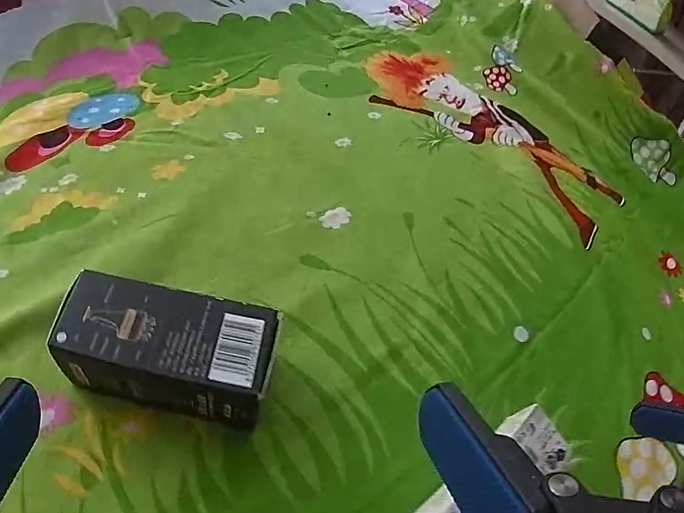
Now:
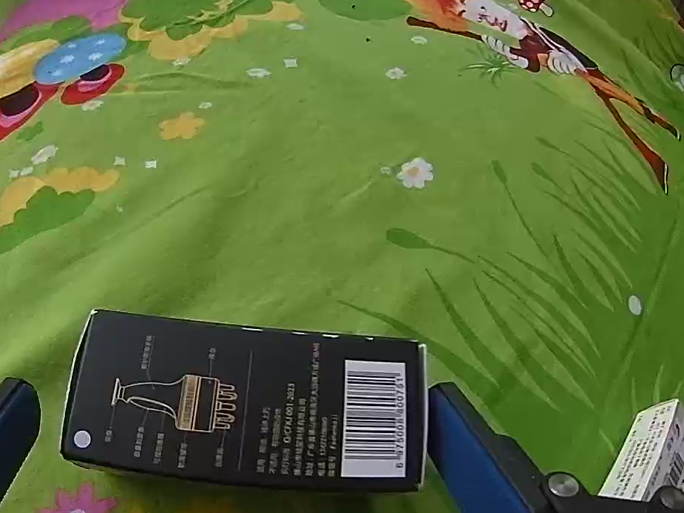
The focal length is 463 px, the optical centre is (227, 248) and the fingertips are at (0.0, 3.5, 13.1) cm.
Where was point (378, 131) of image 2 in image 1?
[315, 185]
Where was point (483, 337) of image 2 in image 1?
[361, 336]
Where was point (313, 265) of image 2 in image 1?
[239, 273]
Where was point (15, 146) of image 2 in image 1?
[47, 170]
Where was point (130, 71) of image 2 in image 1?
[139, 125]
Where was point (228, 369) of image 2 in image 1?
[154, 309]
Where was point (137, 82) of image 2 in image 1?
[142, 135]
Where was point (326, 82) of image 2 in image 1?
[283, 146]
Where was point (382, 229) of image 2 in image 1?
[297, 254]
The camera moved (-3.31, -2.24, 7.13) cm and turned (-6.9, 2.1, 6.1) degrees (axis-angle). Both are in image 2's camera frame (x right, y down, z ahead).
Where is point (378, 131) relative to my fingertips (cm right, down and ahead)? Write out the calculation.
Match in image 1: (315, 185)
Lens distortion: too large to triangulate
Estimated depth: about 20.1 cm
Right of the camera: about 7.0 cm
Down from the camera: about -5.4 cm
From the fingertips = (right, down, depth) - fingertips = (7.0, -5.4, 20.1) - (0.0, 3.5, 13.1) = (7.0, -8.9, 7.0) cm
Between the fingers? no
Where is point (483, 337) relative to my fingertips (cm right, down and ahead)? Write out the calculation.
Match in image 1: (361, 336)
Lens distortion: too large to triangulate
Estimated depth: about 14.6 cm
Right of the camera: about 9.2 cm
Down from the camera: about 3.2 cm
From the fingertips = (right, down, depth) - fingertips = (9.2, 3.2, 14.6) - (0.0, 3.5, 13.1) = (9.2, -0.3, 1.5) cm
Between the fingers? no
